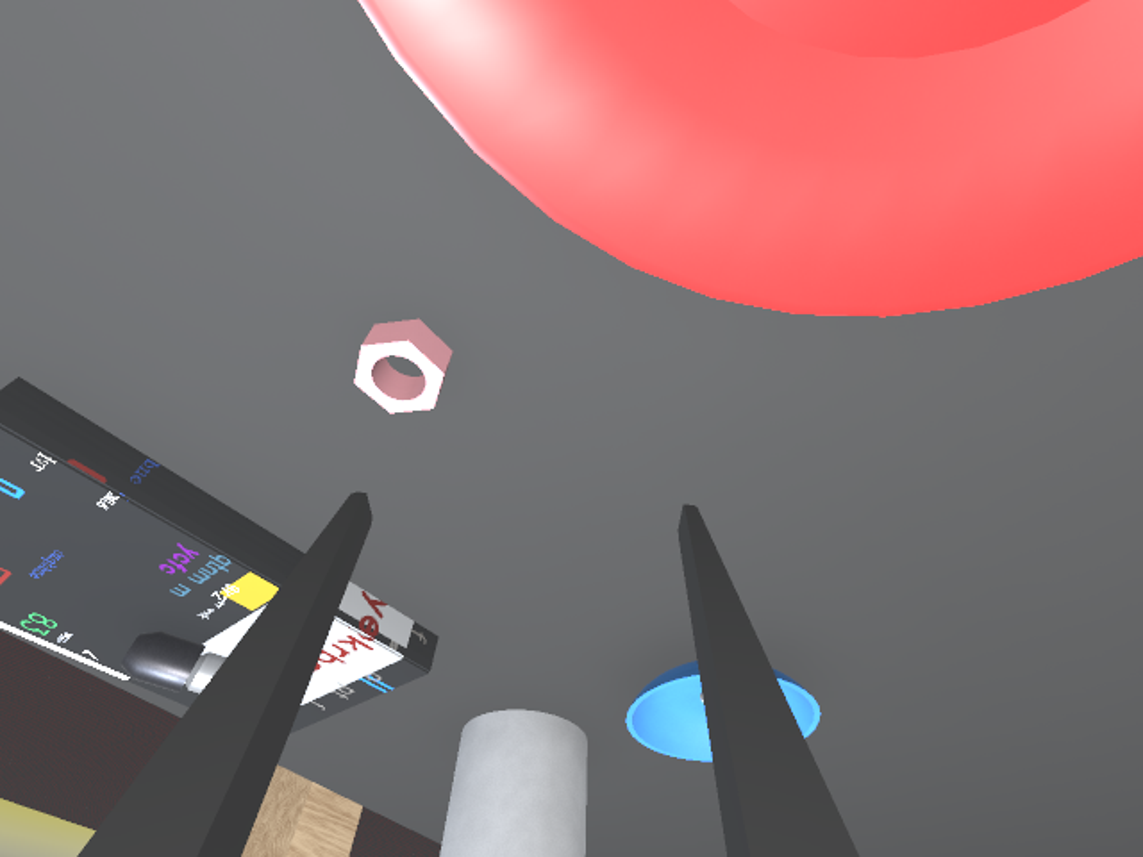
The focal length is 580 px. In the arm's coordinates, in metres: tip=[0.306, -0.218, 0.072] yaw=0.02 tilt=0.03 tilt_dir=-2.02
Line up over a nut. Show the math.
Nut: at (390, 379)
Going straight down, the gripper lands at: (548, 338)
Offset right in the picture ≈ -0.051 m
Offset up in the picture ≈ -0.015 m
Picture right, in the arm's axes = (cos(yaw), sin(yaw)) = (cos(0.02), sin(0.02)) = (1.000, 0.020)
Picture up, in the arm's axes = (-sin(yaw), cos(yaw)) = (-0.020, 1.000)
Move = offset right × picture right + offset up × picture up = -0.051 × (1.000, 0.020) + (-0.015) × (-0.020, 1.000) = (-0.051, -0.016) m
Goal = tip + move = (0.306, -0.218) + (-0.051, -0.016) = (0.255, -0.234) m
Length of the move = √((-0.051)² + (-0.016)²) = 0.053 m
Lined up already (within 0.02 m)? 0.053 ≥ 0.02, so no
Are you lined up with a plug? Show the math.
Plug: at (170, 661)
Going straight down, the gripper lands at: (548, 338)
Offset right in the picture ≈ -0.164 m
Offset up in the picture ≈ -0.151 m
Picture right, in the arm's axes = (cos(yaw), sin(yaw)) = (cos(0.02), sin(0.02)) = (1.000, 0.020)
Picture up, in the arm's axes = (-sin(yaw), cos(yaw)) = (-0.020, 1.000)
Move = offset right × picture right + offset up × picture up = -0.164 × (1.000, 0.020) + (-0.151) × (-0.020, 1.000) = (-0.161, -0.154) m
Goal = tip + move = (0.306, -0.218) + (-0.161, -0.154) = (0.145, -0.372) m
Length of the move = √((-0.161)² + (-0.154)²) = 0.223 m
Lined up (within 0.02 m)? 0.223 ≥ 0.02, so no
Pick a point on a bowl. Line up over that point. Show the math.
Bowl: at (684, 713)
Going straight down, the gripper lands at: (548, 338)
Offset right in the picture ≈ 0.077 m
Offset up in the picture ≈ -0.236 m
Picture right, in the arm's axes = (cos(yaw), sin(yaw)) = (cos(0.02), sin(0.02)) = (1.000, 0.020)
Picture up, in the arm's axes = (-sin(yaw), cos(yaw)) = (-0.020, 1.000)
Move = offset right × picture right + offset up × picture up = 0.077 × (1.000, 0.020) + (-0.236) × (-0.020, 1.000) = (0.082, -0.234) m
Goal = tip + move = (0.306, -0.218) + (0.082, -0.234) = (0.388, -0.452) m
Length of the move = √(0.082² + (-0.234)²) = 0.248 m
Lined up already (within 0.02 m)? 0.248 ≥ 0.02, so no
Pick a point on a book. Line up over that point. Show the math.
Book: at (159, 563)
Going straight down, the gripper lands at: (548, 338)
Offset right in the picture ≈ -0.156 m
Offset up in the picture ≈ -0.101 m
Picture right, in the arm's axes = (cos(yaw), sin(yaw)) = (cos(0.02), sin(0.02)) = (1.000, 0.020)
Picture up, in the arm's axes = (-sin(yaw), cos(yaw)) = (-0.020, 1.000)
Move = offset right × picture right + offset up × picture up = -0.156 × (1.000, 0.020) + (-0.101) × (-0.020, 1.000) = (-0.154, -0.104) m
Goal = tip + move = (0.306, -0.218) + (-0.154, -0.104) = (0.152, -0.322) m
Length of the move = √((-0.154)² + (-0.104)²) = 0.186 m
Lined up already (within 0.02 m)? 0.186 ≥ 0.02, so no
